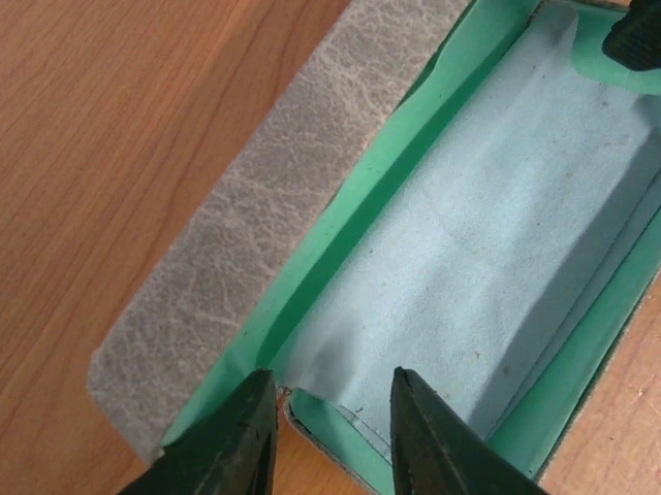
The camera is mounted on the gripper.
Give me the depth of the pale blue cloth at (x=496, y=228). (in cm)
Around 12.8 cm
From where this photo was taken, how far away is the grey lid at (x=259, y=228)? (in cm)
Around 8.6 cm
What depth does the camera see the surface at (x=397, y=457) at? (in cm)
Around 9.2 cm
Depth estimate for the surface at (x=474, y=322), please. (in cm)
Around 12.3 cm
